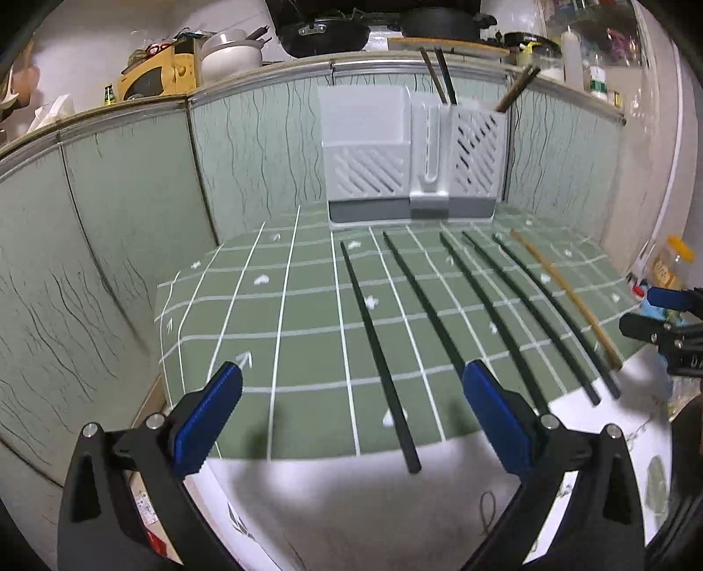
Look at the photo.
**does the spot at pixel (492,189) sit further than 200 millimetres away from the lens
Return a boolean.**
True

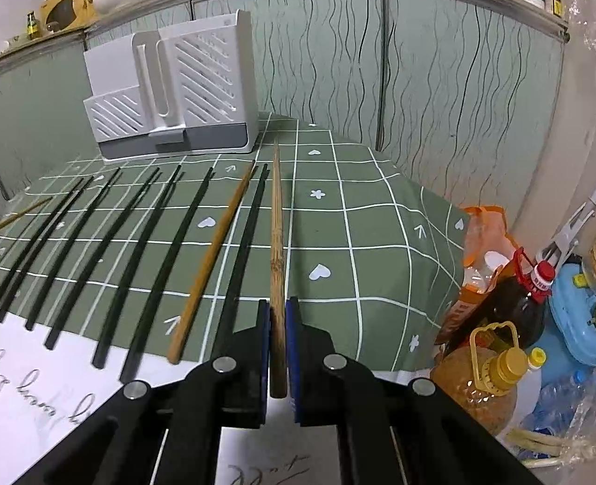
**does the spot at pixel (65,114) sit further than 1300 millimetres away from the lens
Return a boolean.**
False

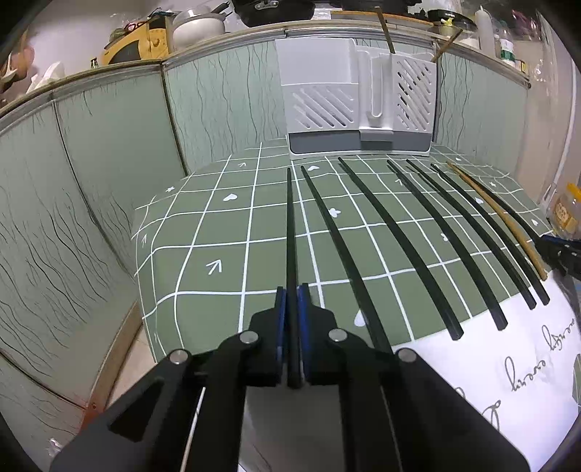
**does the spot at pixel (294,187) sit further than 400 millimetres away from the lens
Return a boolean.**
False

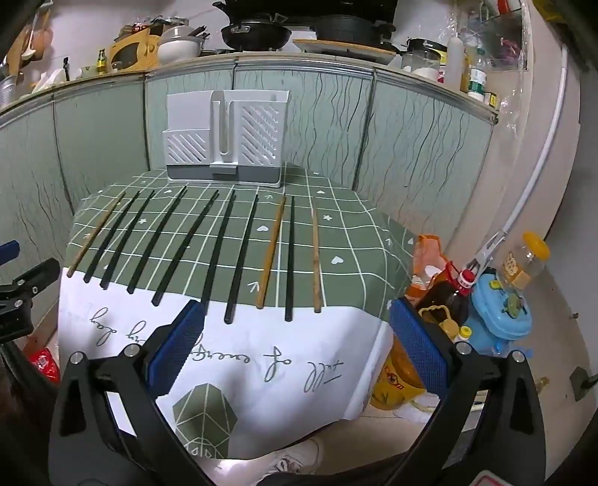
**does the spot at pixel (263,225) sit further than 770 millimetres away from the lens
Return a boolean.**
False

